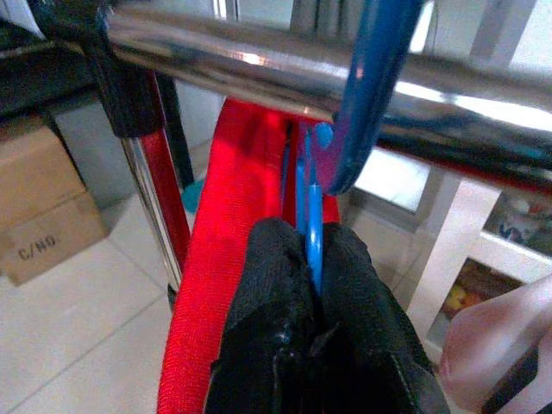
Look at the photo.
* **depth reading for pixel column 294, row 247:** 2.9 inches.
* **closer to viewer pixel column 60, row 129 vs pixel column 399, row 88:** Pixel column 399, row 88.
* **lens-to-pixel column 525, row 47 distance:** 17.9 inches.
* **3D distance between pixel column 226, row 340 and pixel column 473, row 236:** 27.2 inches.
* **range pixel column 525, row 47 to pixel column 294, row 247:** 21.4 inches.
